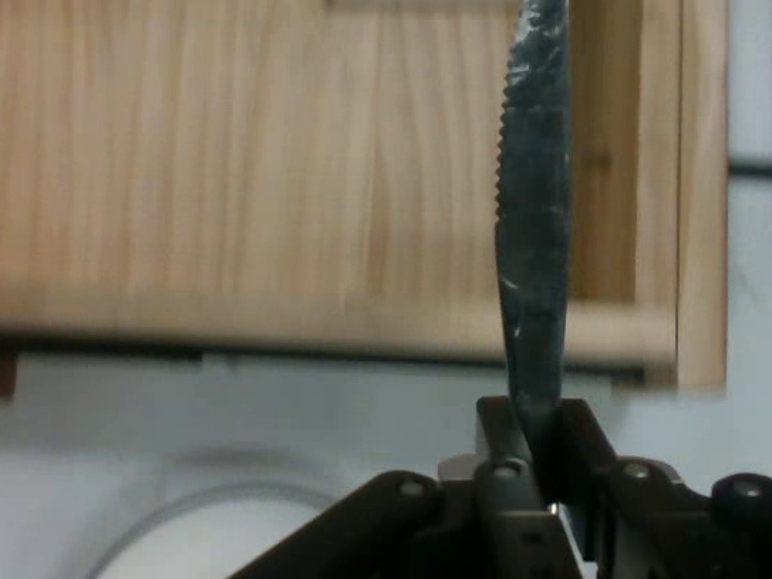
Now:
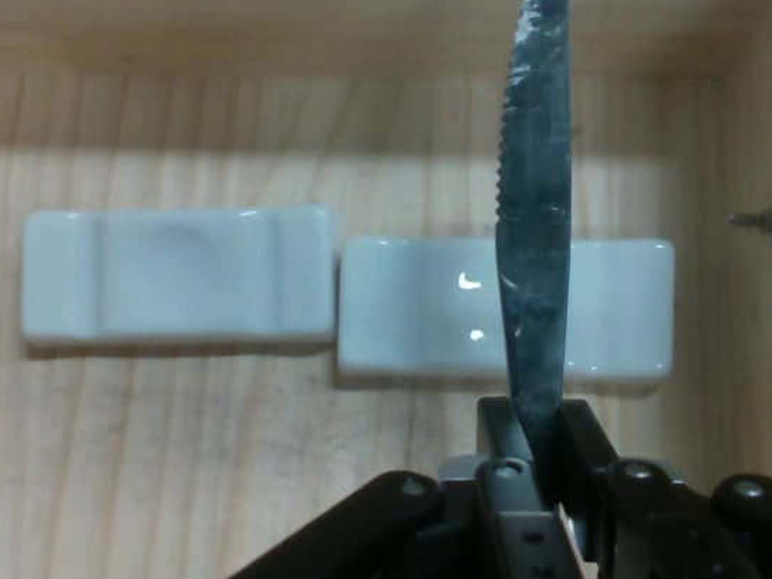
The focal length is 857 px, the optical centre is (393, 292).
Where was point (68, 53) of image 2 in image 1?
out of view
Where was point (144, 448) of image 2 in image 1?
[194, 50]
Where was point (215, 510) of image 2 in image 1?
[246, 91]
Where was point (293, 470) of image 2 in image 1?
[299, 66]
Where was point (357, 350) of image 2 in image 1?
out of view
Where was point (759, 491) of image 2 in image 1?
on the gripper
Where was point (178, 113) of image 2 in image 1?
out of view
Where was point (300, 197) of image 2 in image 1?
out of view
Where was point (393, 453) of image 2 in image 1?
[368, 55]
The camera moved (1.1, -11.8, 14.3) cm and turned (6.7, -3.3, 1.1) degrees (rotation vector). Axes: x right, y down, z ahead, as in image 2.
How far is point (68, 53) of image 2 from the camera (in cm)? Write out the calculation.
Match in image 1: out of view, so can't triangulate
Depth ≈ 31.4 cm
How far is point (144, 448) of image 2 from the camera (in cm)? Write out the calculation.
Match in image 1: (194, 50)
Lens distortion: small
With the camera's turn undone = (194, 50) rotated by (-6.7, 3.3, -1.1) degrees = (246, 161)
Disparity in y = 161 − 448 = -287 px
Pixels from centre = 161 − 292 = -131 px
Depth = (focal length × move down − pixels from centre × move ahead) / disparity = (857 × (-11.8) − (-131) × 14.3) / (-287) = (-10112.6 − (-1873.3)) / (-287) = -8239.3 / (-287) = 28.7 cm
